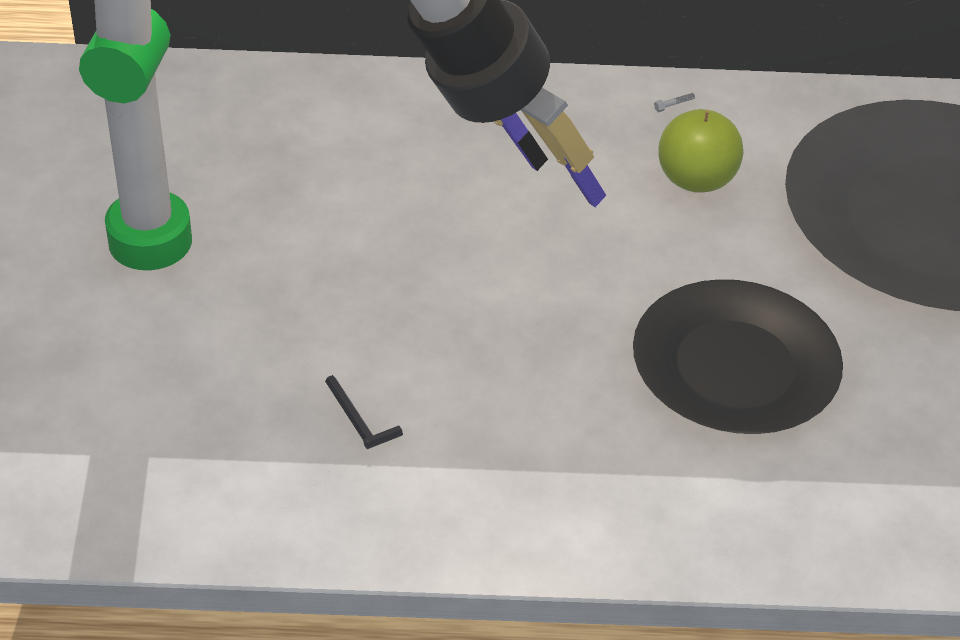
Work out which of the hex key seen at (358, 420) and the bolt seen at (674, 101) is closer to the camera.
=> The hex key.
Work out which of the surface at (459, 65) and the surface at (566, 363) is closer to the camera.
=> The surface at (459, 65).
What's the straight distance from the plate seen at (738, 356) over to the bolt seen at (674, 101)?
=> About 31 cm.
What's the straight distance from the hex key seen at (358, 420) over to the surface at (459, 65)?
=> About 30 cm.
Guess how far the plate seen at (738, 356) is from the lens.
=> About 141 cm.
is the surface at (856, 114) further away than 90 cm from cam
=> Yes.
